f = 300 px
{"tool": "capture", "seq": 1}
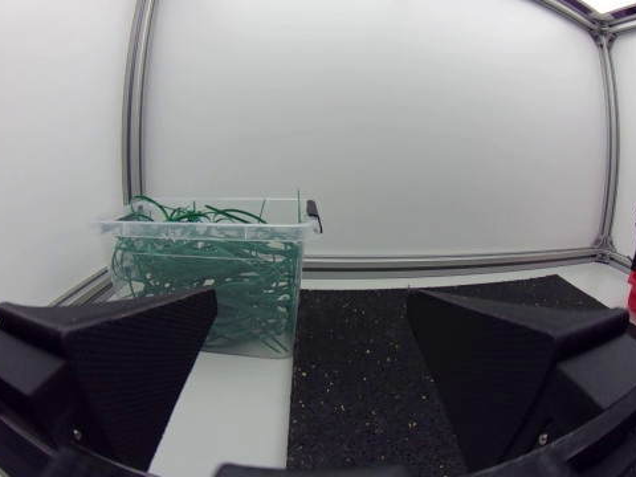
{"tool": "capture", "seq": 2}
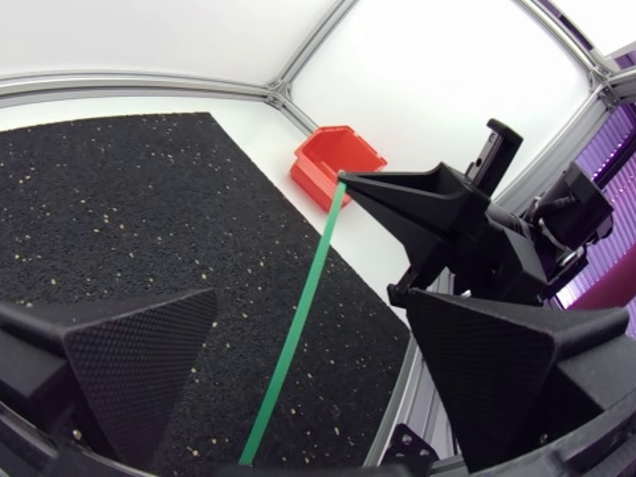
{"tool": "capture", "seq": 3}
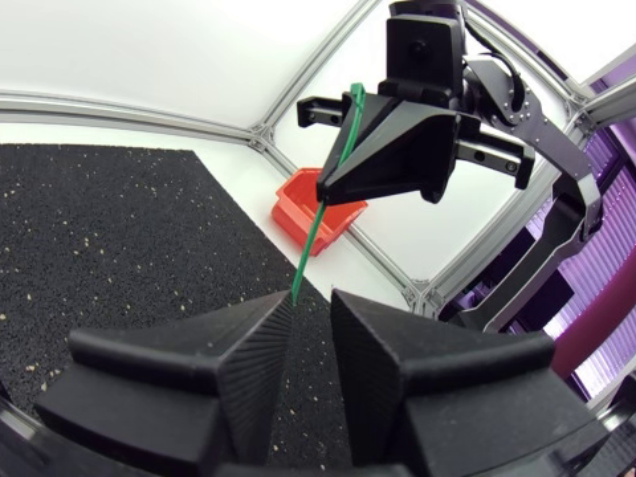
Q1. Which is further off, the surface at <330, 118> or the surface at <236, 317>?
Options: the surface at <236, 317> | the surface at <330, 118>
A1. the surface at <330, 118>

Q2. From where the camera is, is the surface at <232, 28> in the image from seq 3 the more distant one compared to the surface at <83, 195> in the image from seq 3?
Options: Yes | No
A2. Yes

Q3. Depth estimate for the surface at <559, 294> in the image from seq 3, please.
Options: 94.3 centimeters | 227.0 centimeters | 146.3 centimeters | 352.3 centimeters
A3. 146.3 centimeters

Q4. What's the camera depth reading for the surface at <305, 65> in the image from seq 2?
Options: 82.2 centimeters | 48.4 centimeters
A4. 82.2 centimeters

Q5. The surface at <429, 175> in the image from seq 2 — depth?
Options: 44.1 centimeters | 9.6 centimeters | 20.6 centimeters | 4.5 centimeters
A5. 20.6 centimeters

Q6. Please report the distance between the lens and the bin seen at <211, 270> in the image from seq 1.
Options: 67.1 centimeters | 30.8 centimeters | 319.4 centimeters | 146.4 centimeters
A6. 30.8 centimeters

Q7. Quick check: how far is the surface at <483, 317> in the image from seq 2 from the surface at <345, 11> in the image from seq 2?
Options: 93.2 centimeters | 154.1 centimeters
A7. 93.2 centimeters

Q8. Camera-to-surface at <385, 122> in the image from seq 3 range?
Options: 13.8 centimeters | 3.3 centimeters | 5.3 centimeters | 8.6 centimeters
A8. 13.8 centimeters

